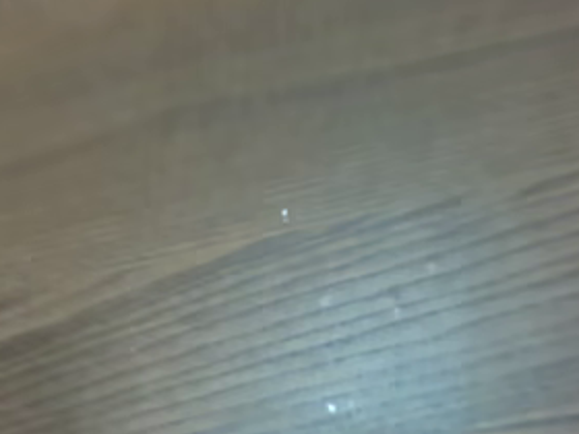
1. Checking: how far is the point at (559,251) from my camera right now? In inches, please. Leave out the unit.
13.8
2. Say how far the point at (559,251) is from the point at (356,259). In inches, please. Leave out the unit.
4.1
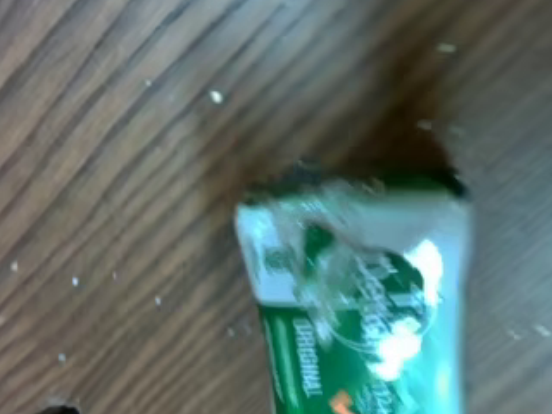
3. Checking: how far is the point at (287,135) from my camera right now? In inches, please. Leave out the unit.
5.9
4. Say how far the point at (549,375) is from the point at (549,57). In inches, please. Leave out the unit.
3.9
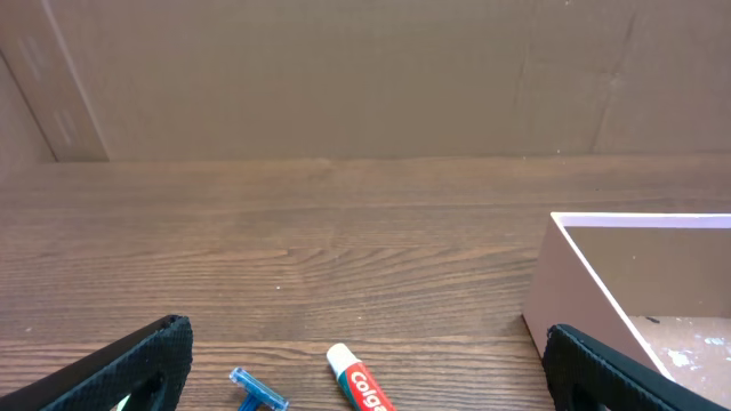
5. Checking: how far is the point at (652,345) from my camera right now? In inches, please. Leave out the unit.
11.2
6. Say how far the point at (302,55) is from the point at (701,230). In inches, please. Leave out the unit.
18.9
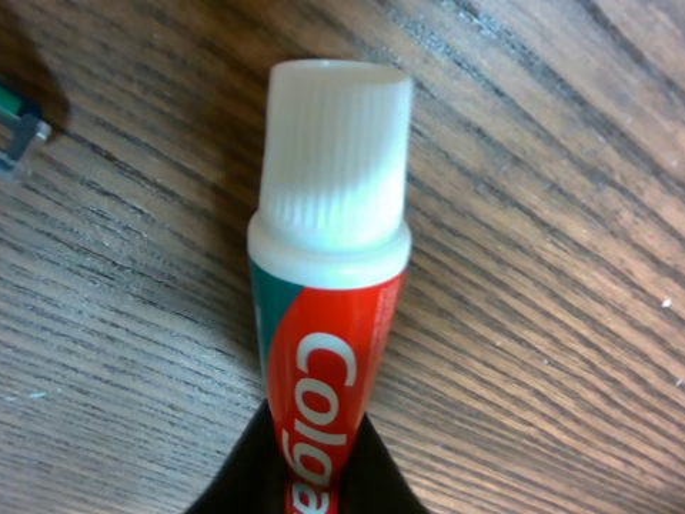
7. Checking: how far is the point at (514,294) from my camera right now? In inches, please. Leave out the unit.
3.5
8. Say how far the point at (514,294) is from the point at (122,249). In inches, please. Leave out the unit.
2.8
